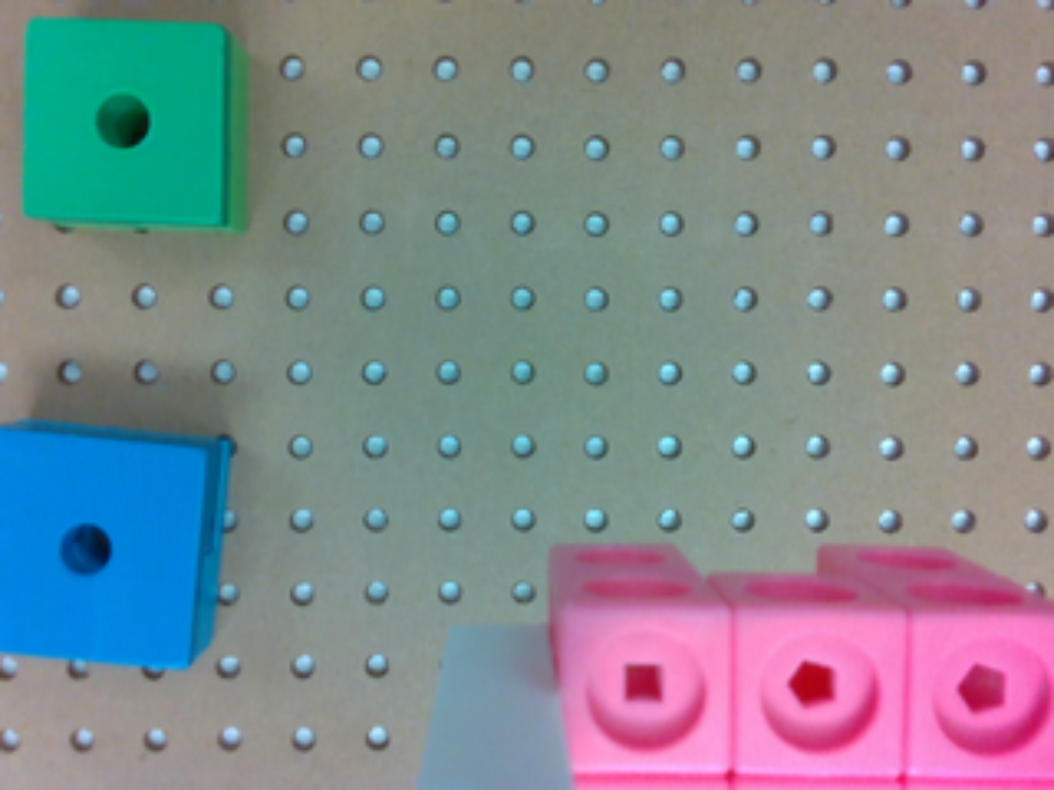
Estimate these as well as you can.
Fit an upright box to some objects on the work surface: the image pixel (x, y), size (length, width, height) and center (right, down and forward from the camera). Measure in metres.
- green cube: [143, 126]; [0.062, 0.061, 0.031]; [-0.121, -0.083, 0.324] m

